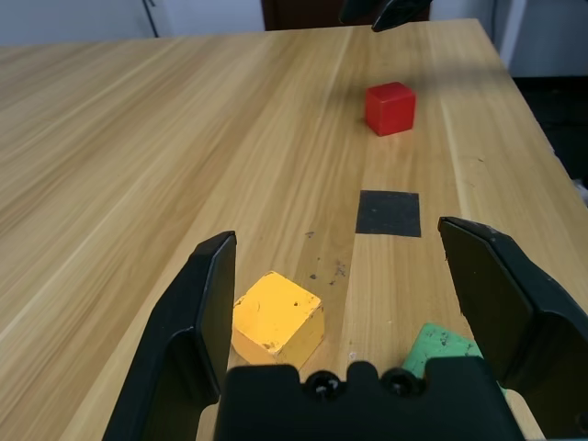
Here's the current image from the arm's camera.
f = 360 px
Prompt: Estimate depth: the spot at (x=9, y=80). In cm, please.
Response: 67.5

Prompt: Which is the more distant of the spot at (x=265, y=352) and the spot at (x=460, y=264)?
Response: spot at (x=265, y=352)

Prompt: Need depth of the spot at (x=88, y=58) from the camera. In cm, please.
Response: 73.9

